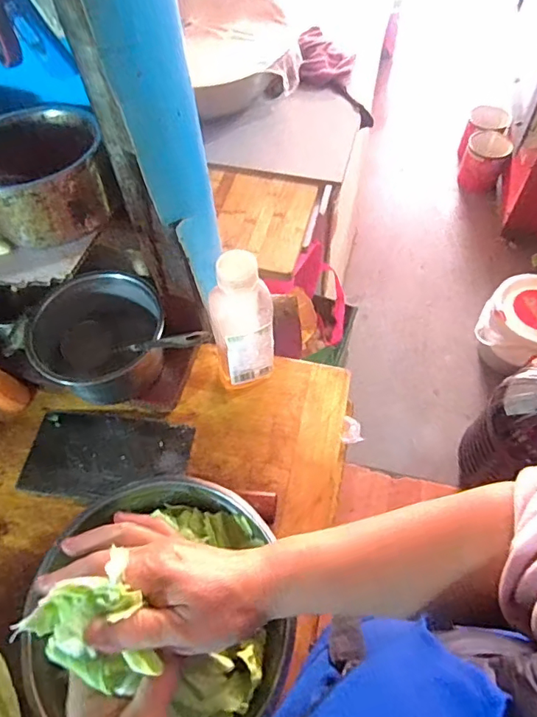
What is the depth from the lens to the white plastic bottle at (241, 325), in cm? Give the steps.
Opposite edges: (230, 250), (254, 382)
Real size across the view ≈ 14.9 cm
Apparent size = √((254 − 230)² + (382 − 250)²) = 134 px
Focal length ≈ 510 px
Distance from the camera = focal length × real size ÷ apparent size = 510 × 14.9 ÷ 134 = 56.7 cm
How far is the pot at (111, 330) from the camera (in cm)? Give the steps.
Opposite edges: (51, 384), (150, 285)
Real size across the view ≈ 17.1 cm
Apparent size = √((150 − 51)² + (384 − 285)²) = 140 px
Distance from the camera = focal length × real size ÷ apparent size = 510 × 17.1 ÷ 140 = 62.3 cm
